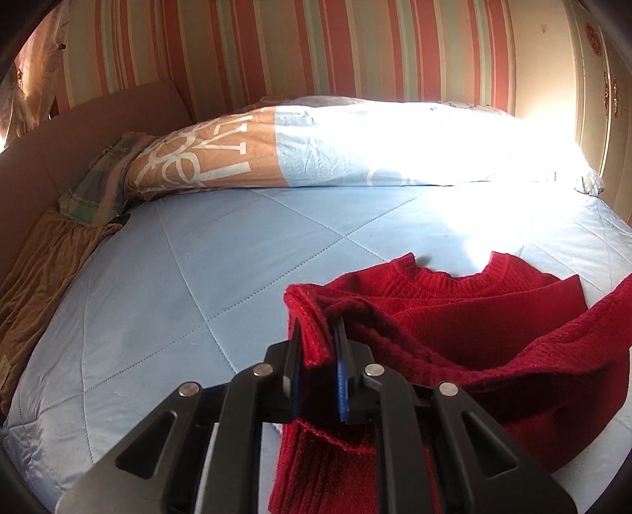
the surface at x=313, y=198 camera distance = 500 mm.
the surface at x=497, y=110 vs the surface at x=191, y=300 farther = The surface at x=497, y=110.
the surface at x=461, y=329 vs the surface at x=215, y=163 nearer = The surface at x=461, y=329.
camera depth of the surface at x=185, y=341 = 262 mm.
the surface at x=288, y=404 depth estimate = 66 mm.
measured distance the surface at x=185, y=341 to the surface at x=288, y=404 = 258 mm.
